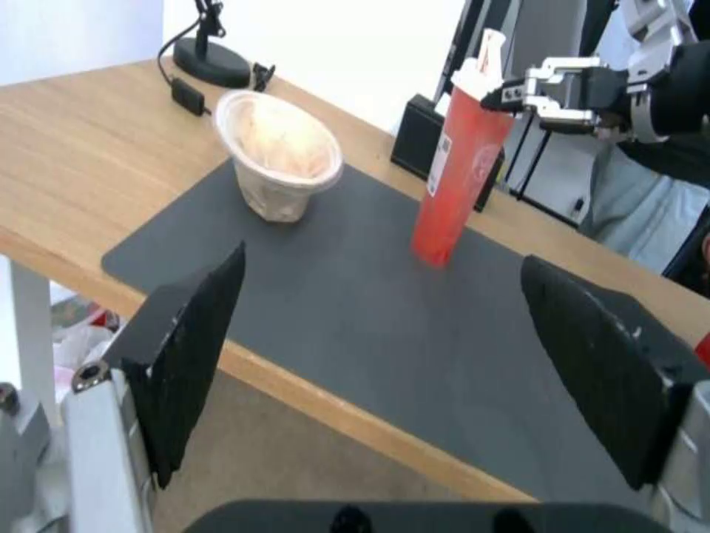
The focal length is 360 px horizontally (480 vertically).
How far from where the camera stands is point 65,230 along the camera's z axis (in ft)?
0.98

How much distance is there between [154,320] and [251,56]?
0.90m

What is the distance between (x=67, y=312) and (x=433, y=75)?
2.944 ft

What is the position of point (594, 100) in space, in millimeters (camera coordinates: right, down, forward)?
(214, -111, 319)

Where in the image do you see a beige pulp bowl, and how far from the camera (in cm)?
[282, 159], 48.5 cm

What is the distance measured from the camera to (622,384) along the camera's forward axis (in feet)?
0.28

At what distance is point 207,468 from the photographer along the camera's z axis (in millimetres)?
1060

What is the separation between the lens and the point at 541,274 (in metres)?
0.12

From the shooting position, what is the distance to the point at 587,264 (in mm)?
717

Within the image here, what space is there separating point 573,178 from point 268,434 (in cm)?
294.0

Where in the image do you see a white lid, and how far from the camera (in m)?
(467,76), 0.393 m

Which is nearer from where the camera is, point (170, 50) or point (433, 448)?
point (433, 448)

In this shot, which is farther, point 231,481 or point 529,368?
point 231,481

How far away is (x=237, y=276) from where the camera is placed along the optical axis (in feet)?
0.43

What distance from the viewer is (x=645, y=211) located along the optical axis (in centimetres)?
127.5

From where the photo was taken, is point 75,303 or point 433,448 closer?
point 433,448

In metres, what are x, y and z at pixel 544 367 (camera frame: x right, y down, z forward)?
(0.218, 0.086, 0.410)

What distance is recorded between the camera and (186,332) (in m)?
0.10

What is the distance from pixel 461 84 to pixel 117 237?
14.23 inches
